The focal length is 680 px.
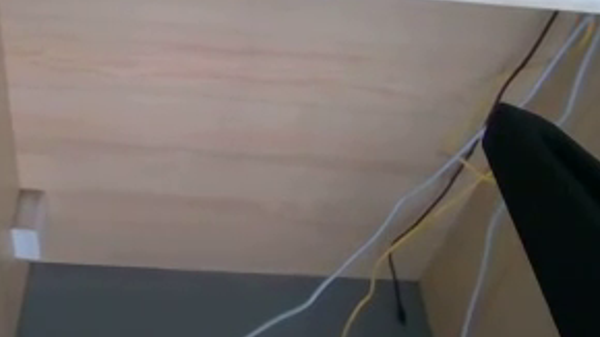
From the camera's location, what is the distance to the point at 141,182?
1.04 m

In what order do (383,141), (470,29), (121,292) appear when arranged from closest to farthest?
(470,29) → (383,141) → (121,292)

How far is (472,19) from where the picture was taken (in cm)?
90.9

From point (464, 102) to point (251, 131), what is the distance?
0.978 ft

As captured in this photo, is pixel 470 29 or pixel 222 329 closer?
pixel 470 29

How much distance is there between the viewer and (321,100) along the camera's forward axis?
38.26 inches

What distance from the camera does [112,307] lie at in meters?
1.14

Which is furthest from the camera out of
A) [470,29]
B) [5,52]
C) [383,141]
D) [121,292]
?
[121,292]

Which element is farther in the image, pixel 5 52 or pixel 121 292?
pixel 121 292

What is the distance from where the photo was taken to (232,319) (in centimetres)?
118.3

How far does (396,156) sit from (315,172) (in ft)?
0.40

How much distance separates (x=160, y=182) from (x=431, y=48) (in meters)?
0.44

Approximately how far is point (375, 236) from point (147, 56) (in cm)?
53.1

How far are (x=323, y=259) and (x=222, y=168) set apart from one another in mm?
302

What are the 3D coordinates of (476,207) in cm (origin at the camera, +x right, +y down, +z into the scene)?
(26.4, 6.4, 112.9)

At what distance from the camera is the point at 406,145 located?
41.68 inches

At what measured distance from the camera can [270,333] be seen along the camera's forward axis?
3.886ft

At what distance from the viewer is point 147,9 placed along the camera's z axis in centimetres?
82.0

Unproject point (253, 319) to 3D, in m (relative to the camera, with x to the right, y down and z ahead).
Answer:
(-0.086, 0.266, 1.192)

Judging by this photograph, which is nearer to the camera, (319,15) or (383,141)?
(319,15)

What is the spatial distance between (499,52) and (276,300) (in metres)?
0.56

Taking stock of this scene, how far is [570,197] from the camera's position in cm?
11.7

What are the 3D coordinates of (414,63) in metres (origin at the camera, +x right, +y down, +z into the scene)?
(0.145, -0.137, 0.945)
